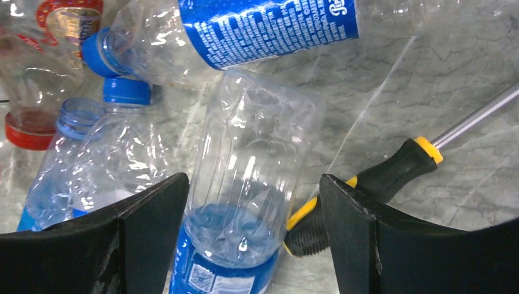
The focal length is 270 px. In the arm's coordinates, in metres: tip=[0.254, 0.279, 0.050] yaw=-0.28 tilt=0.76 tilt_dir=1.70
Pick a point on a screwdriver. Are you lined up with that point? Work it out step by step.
Screwdriver: pixel (417, 158)
Where the gripper would land if lowered straight down: (275, 163)
Error right in the image ≈ 0.083 m
Error up in the image ≈ 0.014 m
Image right, in the arm's axes = (cos(yaw), sin(yaw)) = (cos(-0.28), sin(-0.28)) = (0.961, -0.276)
Image up, in the arm's axes = (-sin(yaw), cos(yaw)) = (0.276, 0.961)
Move = error right · image right + error up · image up = 0.083 · (0.961, -0.276) + 0.014 · (0.276, 0.961) = (0.084, -0.009) m
Goal = tip + move = (0.254, 0.279) + (0.084, -0.009) = (0.338, 0.270) m
Distance to move = √(0.084² + (-0.009)²) = 0.084 m
Lined up (within 0.02 m)? 0.084 ≥ 0.02, so no
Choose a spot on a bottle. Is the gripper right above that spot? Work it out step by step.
Bottle: pixel (48, 211)
Where the gripper would land if lowered straight down: (275, 163)
Error right in the image ≈ -0.177 m
Error up in the image ≈ -0.045 m
Image right, in the arm's axes = (cos(yaw), sin(yaw)) = (cos(-0.28), sin(-0.28)) = (0.961, -0.276)
Image up, in the arm's axes = (-sin(yaw), cos(yaw)) = (0.276, 0.961)
Move = error right · image right + error up · image up = -0.177 · (0.961, -0.276) + (-0.045) · (0.276, 0.961) = (-0.183, 0.006) m
Goal = tip + move = (0.254, 0.279) + (-0.183, 0.006) = (0.071, 0.285) m
Distance to move = √((-0.183)² + 0.006²) = 0.183 m
Lined up (within 0.02 m)? 0.183 ≥ 0.02, so no
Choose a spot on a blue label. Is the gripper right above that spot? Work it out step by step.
Blue label: pixel (242, 30)
Where the gripper would land if lowered straight down: (275, 163)
Error right in the image ≈ 0.004 m
Error up in the image ≈ 0.074 m
Image right, in the arm's axes = (cos(yaw), sin(yaw)) = (cos(-0.28), sin(-0.28)) = (0.961, -0.276)
Image up, in the arm's axes = (-sin(yaw), cos(yaw)) = (0.276, 0.961)
Move = error right · image right + error up · image up = 0.004 · (0.961, -0.276) + 0.074 · (0.276, 0.961) = (0.024, 0.070) m
Goal = tip + move = (0.254, 0.279) + (0.024, 0.070) = (0.278, 0.349) m
Distance to move = √(0.024² + 0.070²) = 0.074 m
Lined up (within 0.02 m)? 0.074 ≥ 0.02, so no
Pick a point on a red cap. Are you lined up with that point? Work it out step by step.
Red cap: pixel (29, 140)
Where the gripper would land if lowered straight down: (275, 163)
Error right in the image ≈ -0.194 m
Error up in the image ≈ 0.011 m
Image right, in the arm's axes = (cos(yaw), sin(yaw)) = (cos(-0.28), sin(-0.28)) = (0.961, -0.276)
Image up, in the arm's axes = (-sin(yaw), cos(yaw)) = (0.276, 0.961)
Move = error right · image right + error up · image up = -0.194 · (0.961, -0.276) + 0.011 · (0.276, 0.961) = (-0.183, 0.064) m
Goal = tip + move = (0.254, 0.279) + (-0.183, 0.064) = (0.071, 0.343) m
Distance to move = √((-0.183)² + 0.064²) = 0.194 m
Lined up (within 0.02 m)? 0.194 ≥ 0.02, so no
